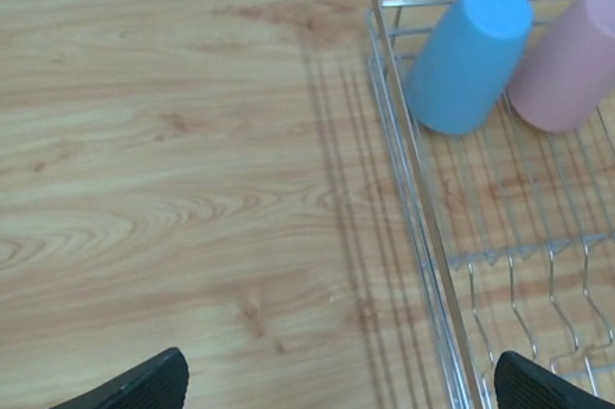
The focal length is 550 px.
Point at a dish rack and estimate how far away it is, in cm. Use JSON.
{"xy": [605, 252], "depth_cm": 48.8}
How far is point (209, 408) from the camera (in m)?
0.401
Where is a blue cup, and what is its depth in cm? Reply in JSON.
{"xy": [464, 67], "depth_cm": 39.5}
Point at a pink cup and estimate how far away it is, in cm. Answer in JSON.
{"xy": [578, 63], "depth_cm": 40.9}
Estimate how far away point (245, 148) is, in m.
0.460
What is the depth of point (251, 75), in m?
0.479
